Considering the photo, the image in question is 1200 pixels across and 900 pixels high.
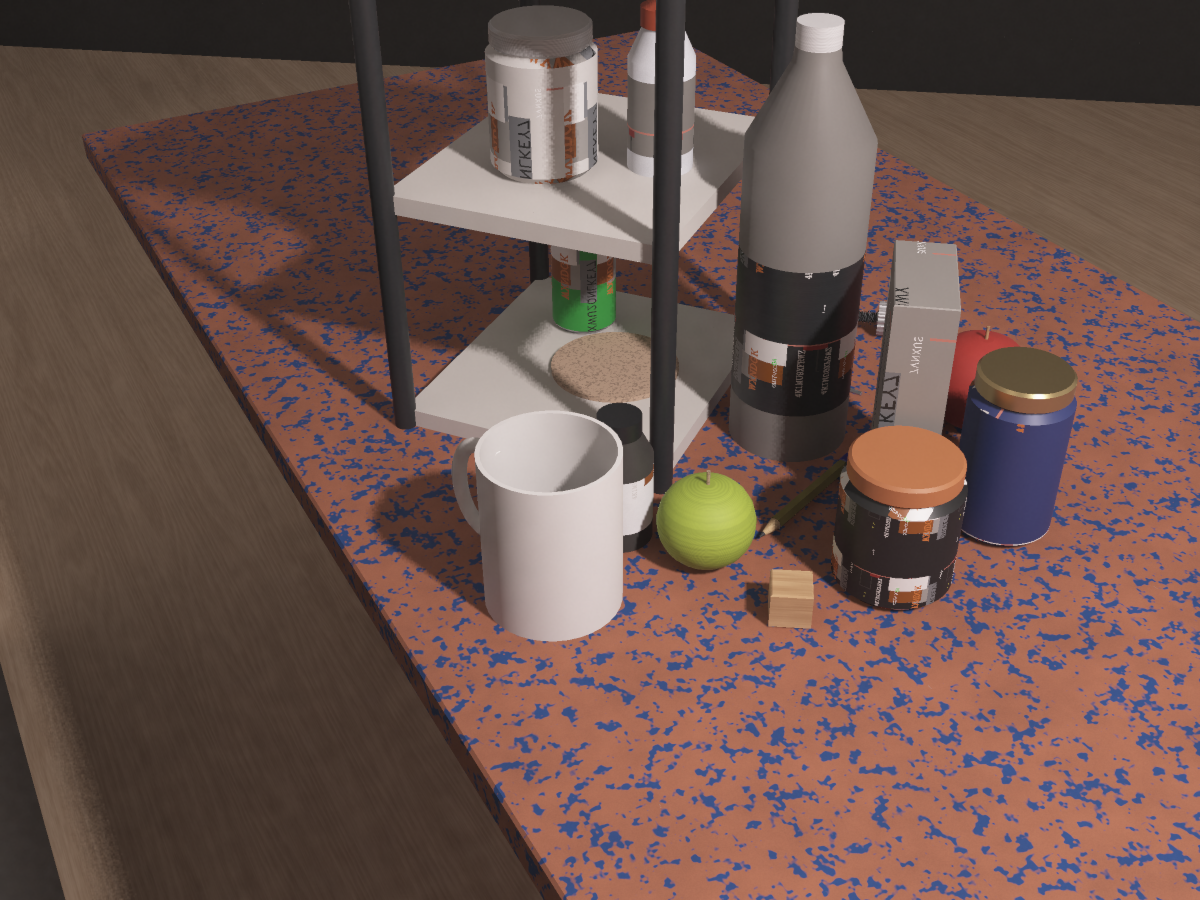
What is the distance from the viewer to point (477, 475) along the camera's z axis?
827mm

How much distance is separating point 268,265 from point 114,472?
992mm

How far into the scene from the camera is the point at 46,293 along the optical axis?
2.627m

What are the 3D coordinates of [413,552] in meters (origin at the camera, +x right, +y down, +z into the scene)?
(-0.126, 0.069, 0.934)

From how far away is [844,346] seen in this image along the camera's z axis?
976 mm

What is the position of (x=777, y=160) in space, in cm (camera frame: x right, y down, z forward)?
(11.4, -18.6, 89.2)

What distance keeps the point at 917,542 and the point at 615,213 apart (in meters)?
0.294

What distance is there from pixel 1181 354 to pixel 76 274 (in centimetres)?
217.0

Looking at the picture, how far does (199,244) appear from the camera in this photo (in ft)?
4.328

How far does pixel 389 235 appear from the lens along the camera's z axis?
0.964m

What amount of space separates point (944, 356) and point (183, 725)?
1.183 meters

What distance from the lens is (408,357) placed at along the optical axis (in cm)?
102.5

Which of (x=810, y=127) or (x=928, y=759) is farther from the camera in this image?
(x=810, y=127)

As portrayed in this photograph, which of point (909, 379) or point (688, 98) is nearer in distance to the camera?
point (909, 379)

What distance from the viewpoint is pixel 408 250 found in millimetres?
1305

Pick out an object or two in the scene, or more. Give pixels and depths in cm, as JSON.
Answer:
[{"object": "jar", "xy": [1016, 443], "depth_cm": 88.0}, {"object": "mug", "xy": [547, 534], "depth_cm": 81.3}]

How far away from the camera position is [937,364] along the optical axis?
0.862m

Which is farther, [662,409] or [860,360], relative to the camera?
[860,360]
